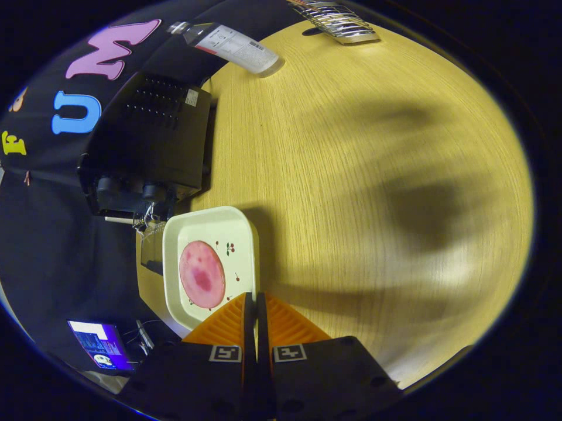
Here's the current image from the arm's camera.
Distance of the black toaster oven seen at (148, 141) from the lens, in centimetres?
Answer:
Roughly 19.5 centimetres.
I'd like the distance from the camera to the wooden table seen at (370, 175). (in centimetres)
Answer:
Roughly 13.0 centimetres.
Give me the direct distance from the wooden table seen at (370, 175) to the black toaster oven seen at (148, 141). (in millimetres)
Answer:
Roughly 259 millimetres.
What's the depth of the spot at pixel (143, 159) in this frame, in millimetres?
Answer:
Roughly 187 millimetres.
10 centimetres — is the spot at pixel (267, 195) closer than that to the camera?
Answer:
No.
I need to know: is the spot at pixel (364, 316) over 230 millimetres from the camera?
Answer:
No.
